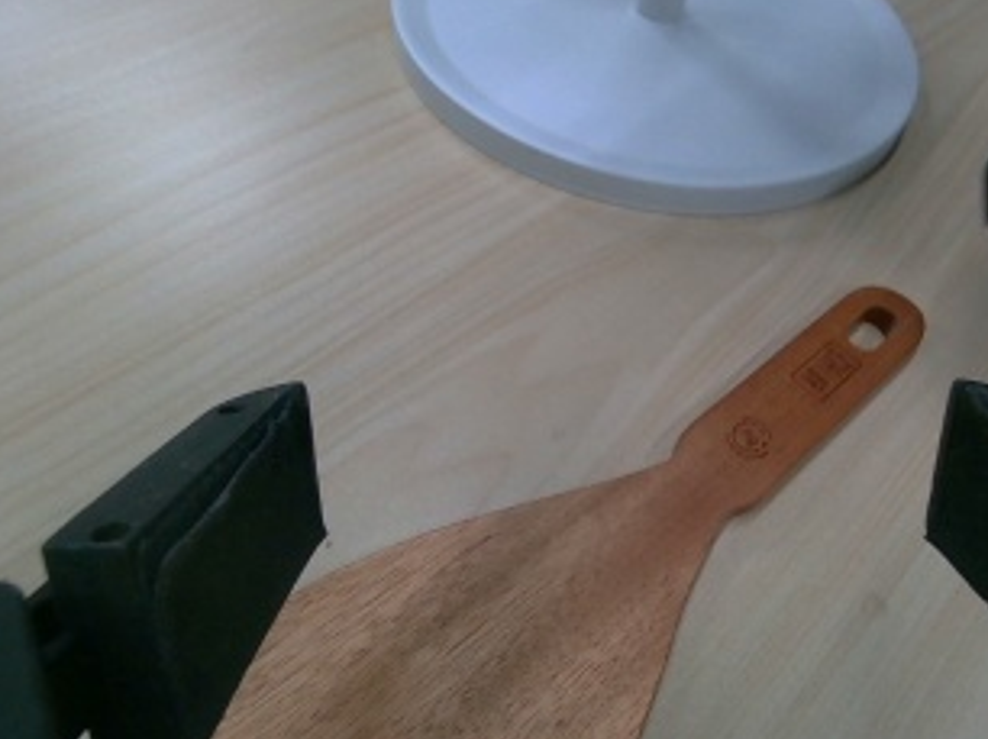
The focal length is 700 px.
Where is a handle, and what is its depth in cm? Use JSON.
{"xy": [753, 437], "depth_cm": 17.6}
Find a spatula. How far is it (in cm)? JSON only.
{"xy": [479, 643], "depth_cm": 14.8}
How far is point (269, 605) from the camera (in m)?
0.081
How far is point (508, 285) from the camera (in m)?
0.202
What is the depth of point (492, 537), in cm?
16.1
